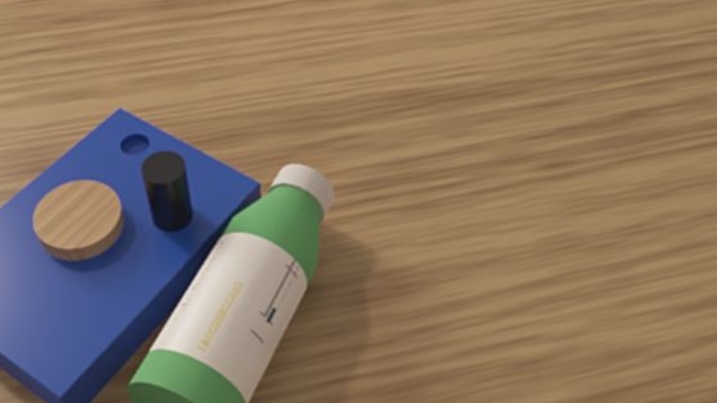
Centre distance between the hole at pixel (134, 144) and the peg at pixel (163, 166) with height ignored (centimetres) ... 5.2
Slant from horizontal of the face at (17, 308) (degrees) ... 0
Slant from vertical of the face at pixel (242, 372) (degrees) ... 33
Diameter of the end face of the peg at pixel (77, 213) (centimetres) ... 4.0
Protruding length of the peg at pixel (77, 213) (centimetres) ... 0.9
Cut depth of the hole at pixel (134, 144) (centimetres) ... 0.5
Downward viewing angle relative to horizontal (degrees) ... 51
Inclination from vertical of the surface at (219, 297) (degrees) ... 85
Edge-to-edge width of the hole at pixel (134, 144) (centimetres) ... 1.5
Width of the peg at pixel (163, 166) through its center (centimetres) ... 2.0
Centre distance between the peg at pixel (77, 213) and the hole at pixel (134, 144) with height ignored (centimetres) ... 5.5
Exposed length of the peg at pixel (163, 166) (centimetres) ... 3.5
